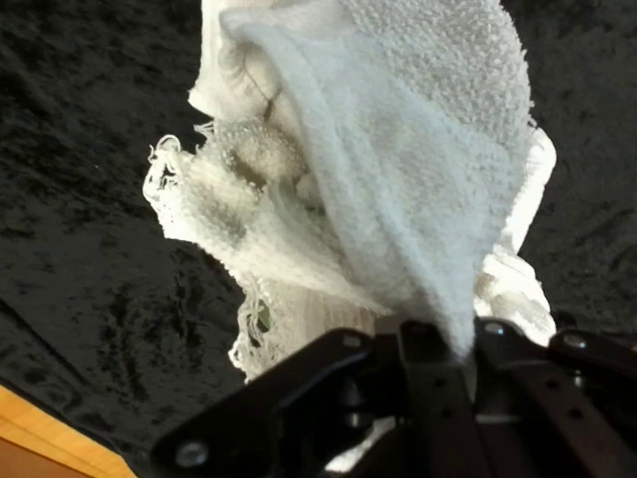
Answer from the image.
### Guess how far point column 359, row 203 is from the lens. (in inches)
~5.2in

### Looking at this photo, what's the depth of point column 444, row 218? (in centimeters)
~13.2cm

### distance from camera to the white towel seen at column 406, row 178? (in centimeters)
~13.4cm

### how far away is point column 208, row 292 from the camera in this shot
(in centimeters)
~40.9cm

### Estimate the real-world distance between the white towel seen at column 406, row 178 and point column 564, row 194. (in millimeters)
~303mm

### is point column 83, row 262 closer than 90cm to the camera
yes

